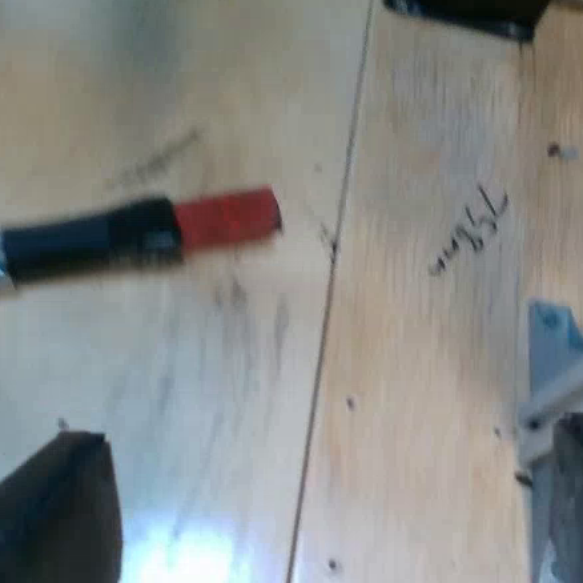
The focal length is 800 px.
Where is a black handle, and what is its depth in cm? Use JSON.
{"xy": [139, 232], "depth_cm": 34.7}
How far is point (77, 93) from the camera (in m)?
0.403
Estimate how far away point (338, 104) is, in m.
0.435
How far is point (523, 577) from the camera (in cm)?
33.9
